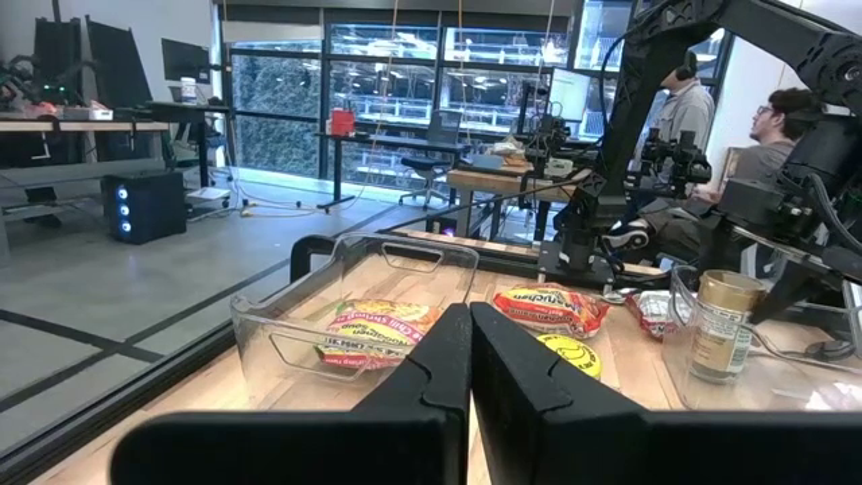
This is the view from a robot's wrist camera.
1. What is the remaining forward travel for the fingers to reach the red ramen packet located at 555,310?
about 376 mm
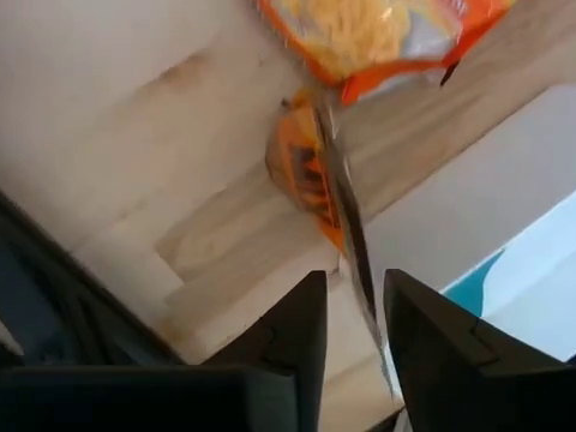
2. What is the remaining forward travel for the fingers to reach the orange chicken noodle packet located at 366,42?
about 69 mm
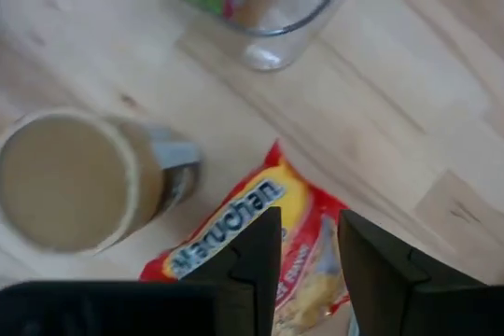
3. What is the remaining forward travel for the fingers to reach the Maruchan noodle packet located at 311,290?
about 57 mm
